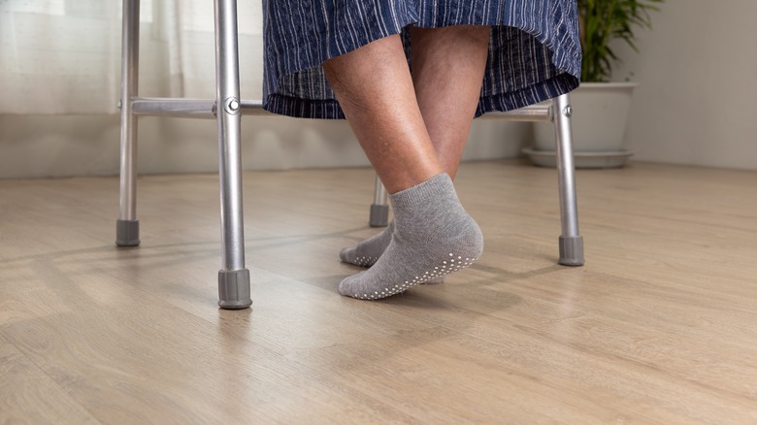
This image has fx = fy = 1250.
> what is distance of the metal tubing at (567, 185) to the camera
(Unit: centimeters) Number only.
191
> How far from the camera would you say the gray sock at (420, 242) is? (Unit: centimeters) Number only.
155
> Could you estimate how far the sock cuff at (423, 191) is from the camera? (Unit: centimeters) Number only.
153
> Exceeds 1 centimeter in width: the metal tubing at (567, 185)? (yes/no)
yes
